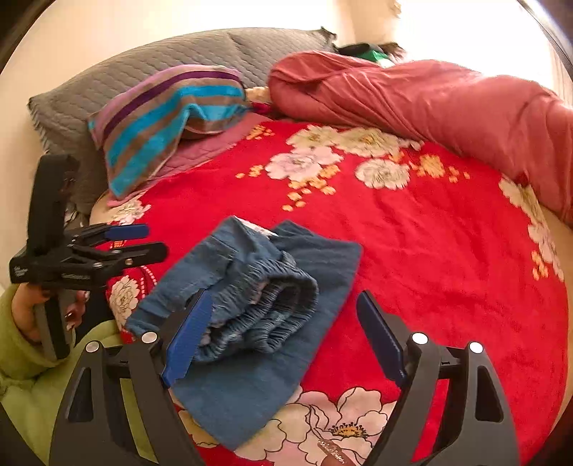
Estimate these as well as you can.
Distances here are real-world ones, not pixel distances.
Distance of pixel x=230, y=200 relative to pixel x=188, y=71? 0.586 m
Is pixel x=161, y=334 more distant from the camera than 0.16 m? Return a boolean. false
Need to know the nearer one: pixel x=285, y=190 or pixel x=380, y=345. pixel x=380, y=345
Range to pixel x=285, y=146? 0.547 m
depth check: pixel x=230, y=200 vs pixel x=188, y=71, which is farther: pixel x=188, y=71
